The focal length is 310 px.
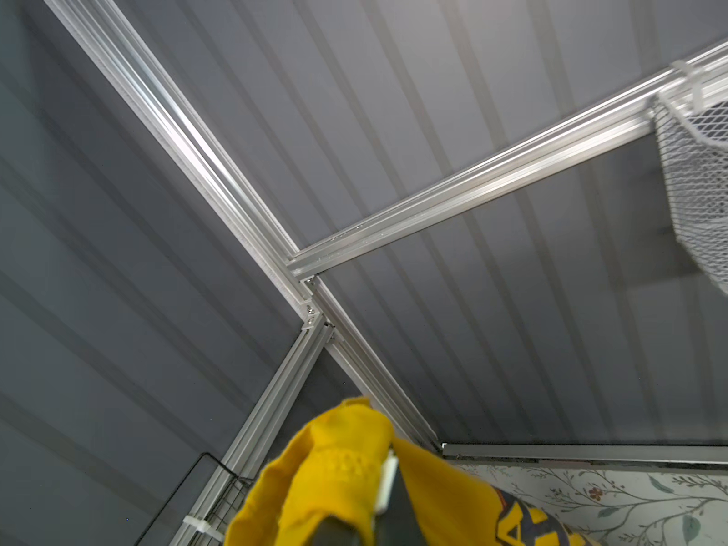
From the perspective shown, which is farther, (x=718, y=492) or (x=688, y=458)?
(x=688, y=458)

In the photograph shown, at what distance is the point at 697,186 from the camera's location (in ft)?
0.697

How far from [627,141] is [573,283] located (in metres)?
0.159

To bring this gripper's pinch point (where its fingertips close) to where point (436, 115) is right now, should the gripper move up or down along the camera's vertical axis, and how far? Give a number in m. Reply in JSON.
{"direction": "up", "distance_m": 0.196}

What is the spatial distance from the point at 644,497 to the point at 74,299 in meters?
0.700

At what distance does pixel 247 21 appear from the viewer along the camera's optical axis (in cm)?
31.0

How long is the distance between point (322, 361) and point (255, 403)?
5.05 inches

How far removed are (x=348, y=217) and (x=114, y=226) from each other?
255mm

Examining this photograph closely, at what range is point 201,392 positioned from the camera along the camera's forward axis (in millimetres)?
342

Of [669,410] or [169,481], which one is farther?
[669,410]

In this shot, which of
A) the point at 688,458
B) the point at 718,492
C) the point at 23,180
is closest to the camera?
the point at 23,180

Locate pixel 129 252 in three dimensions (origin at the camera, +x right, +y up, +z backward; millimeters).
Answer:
(-247, 20, -323)

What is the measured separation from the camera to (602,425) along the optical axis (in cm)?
47.3

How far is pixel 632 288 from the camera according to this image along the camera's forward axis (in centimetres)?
33.7

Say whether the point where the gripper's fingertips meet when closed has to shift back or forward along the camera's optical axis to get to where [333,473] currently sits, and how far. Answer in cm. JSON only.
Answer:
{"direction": "back", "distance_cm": 2.3}

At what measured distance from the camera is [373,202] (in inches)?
14.94

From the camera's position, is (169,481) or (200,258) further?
(200,258)

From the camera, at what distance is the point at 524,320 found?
0.408 m

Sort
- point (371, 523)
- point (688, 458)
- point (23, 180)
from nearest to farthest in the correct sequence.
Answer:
point (371, 523) < point (23, 180) < point (688, 458)

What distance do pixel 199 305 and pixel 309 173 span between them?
7.89 inches

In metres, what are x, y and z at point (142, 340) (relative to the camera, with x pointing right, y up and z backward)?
(-0.225, -0.064, -0.312)

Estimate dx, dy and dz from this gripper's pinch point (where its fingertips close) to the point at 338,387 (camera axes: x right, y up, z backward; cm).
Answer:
(-4.2, -12.6, -41.3)

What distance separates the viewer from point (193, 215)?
0.389 m

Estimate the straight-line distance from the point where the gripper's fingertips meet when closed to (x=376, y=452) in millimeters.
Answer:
16

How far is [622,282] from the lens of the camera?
0.337 m

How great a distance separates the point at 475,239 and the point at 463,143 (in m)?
0.106

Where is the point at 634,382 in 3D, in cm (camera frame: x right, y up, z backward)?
(36.3, -13.8, -40.8)
